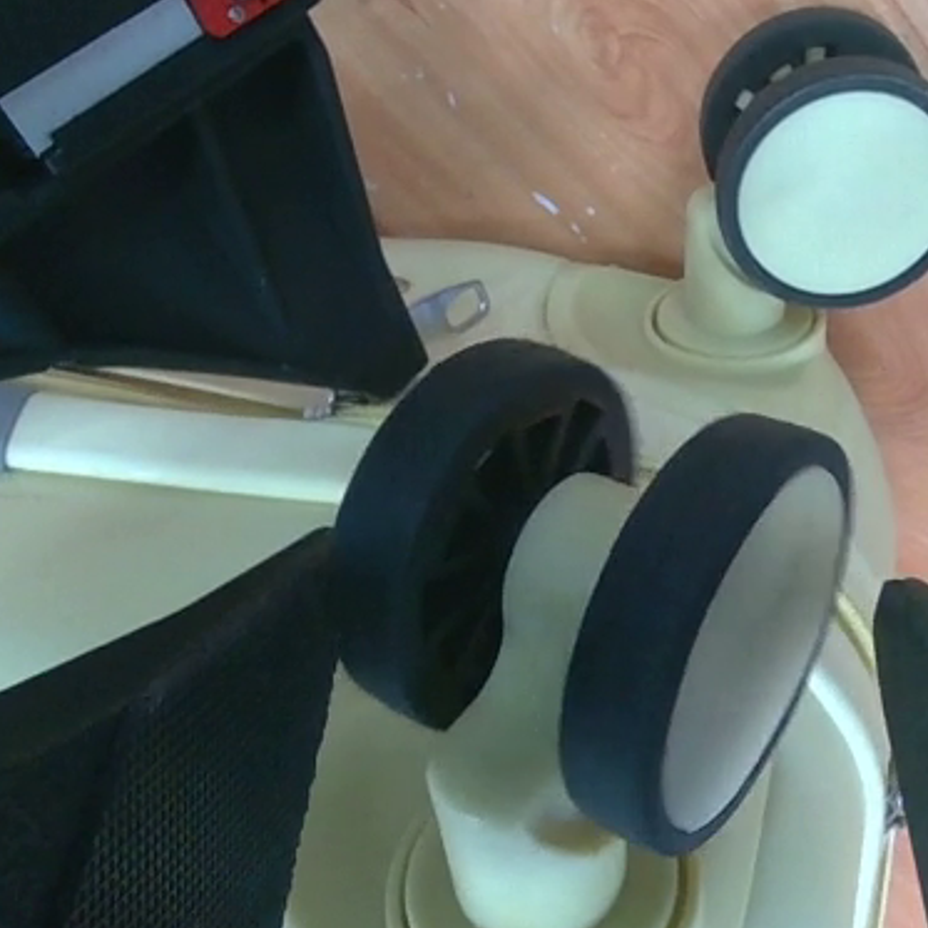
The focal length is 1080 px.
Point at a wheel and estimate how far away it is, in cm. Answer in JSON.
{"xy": [508, 421], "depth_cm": 13.6}
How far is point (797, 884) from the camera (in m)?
0.170
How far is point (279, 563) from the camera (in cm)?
14.3
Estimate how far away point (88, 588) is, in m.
0.195
